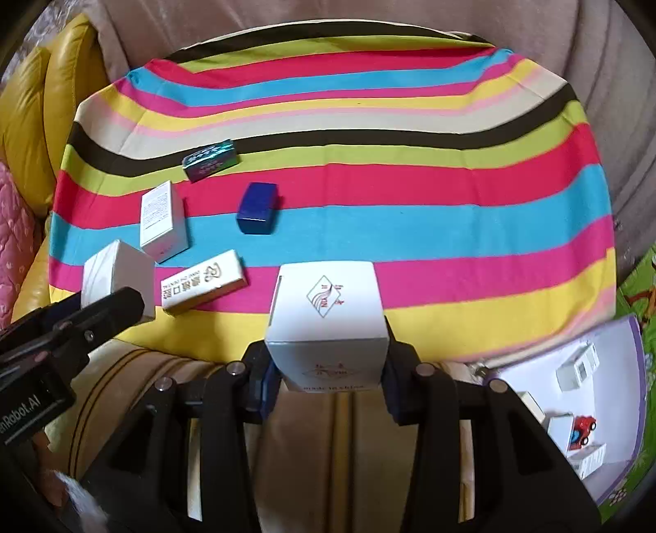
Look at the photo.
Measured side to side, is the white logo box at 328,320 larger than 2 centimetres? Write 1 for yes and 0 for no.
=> 1
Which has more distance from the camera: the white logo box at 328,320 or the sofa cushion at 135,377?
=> Seen from the camera, of the sofa cushion at 135,377 and the white logo box at 328,320 the further one is the sofa cushion.
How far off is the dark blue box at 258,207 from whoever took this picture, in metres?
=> The dark blue box at 258,207 is at a depth of 0.219 metres.
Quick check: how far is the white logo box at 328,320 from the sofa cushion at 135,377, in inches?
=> The distance from the white logo box at 328,320 to the sofa cushion at 135,377 is 6.2 inches.
